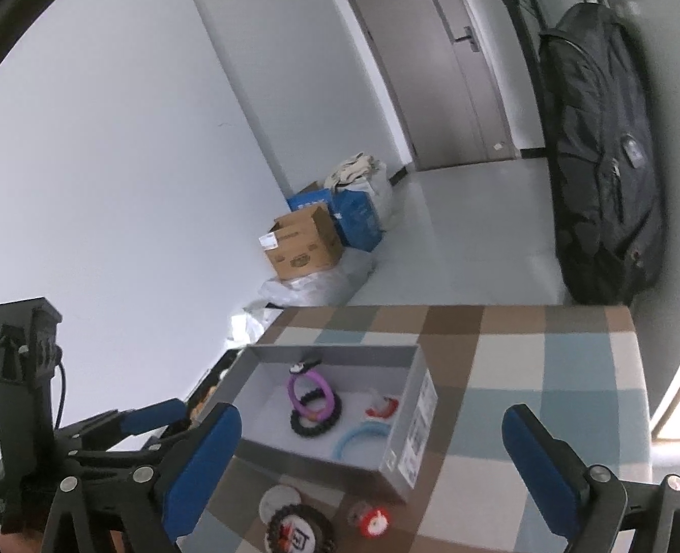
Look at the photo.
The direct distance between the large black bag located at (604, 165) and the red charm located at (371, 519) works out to 0.411 m.
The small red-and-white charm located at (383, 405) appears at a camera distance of 0.241 m.
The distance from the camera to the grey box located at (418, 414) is 0.191 m.
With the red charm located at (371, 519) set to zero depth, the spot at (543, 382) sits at 0.043 m.
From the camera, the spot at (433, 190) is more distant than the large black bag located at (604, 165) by 1.698 m.
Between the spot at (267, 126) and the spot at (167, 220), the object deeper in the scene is the spot at (267, 126).
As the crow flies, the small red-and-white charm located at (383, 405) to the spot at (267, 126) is 1.455 m.
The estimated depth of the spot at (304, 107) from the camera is 1.561 m.
